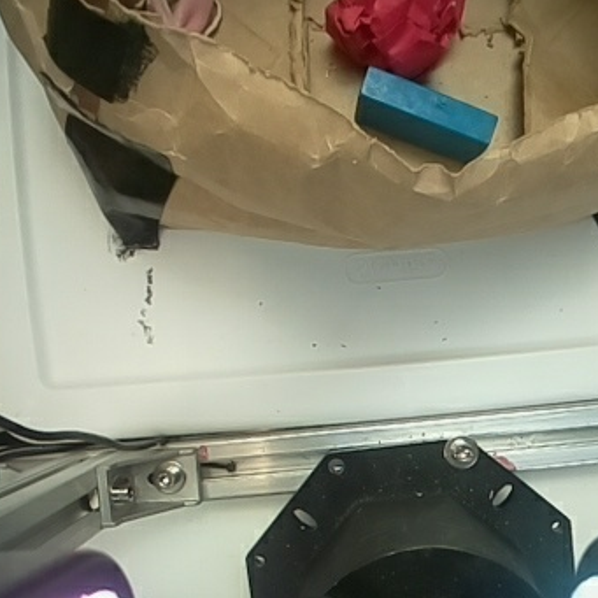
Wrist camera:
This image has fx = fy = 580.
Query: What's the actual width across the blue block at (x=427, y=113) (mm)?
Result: 25
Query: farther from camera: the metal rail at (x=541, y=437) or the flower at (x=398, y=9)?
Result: metal rail
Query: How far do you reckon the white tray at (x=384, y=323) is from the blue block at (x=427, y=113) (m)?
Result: 0.097
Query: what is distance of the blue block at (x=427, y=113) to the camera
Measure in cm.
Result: 25.4
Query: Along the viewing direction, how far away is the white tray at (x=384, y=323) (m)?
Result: 0.284
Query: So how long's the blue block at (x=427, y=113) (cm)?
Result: 6.2
